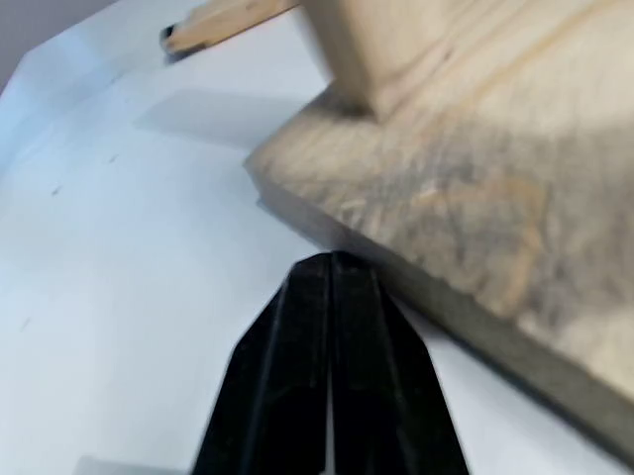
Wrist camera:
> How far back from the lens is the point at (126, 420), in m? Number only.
0.089
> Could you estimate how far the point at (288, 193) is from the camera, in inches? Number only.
3.7
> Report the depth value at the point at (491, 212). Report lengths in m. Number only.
0.066
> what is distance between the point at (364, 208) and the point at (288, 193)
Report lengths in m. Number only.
0.028
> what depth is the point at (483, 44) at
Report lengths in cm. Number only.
9.2
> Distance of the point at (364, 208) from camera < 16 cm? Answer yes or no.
yes
